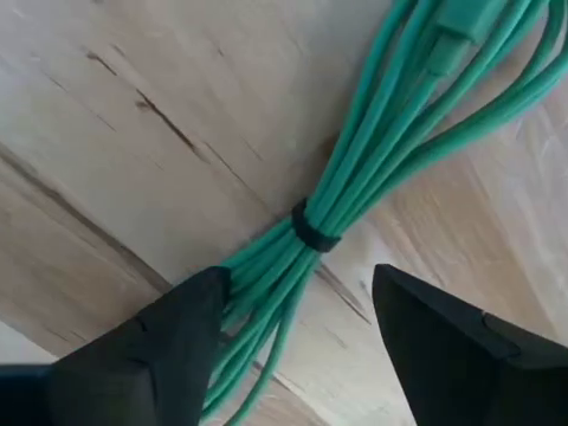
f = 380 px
Input: The spot at pixel (x=328, y=200) to the spot at pixel (x=414, y=111), how far? (Unit: cm)
Output: 2.6 centimeters
Input: Roughly how far is the spot at pixel (x=49, y=227) from the spot at pixel (x=13, y=53) in the actual scene? (Unit: cm)
Output: 3.5 centimeters
Input: From this vantage point, how far off is the spot at pixel (x=49, y=227)? (Unit: cm)
Output: 7.9 centimeters
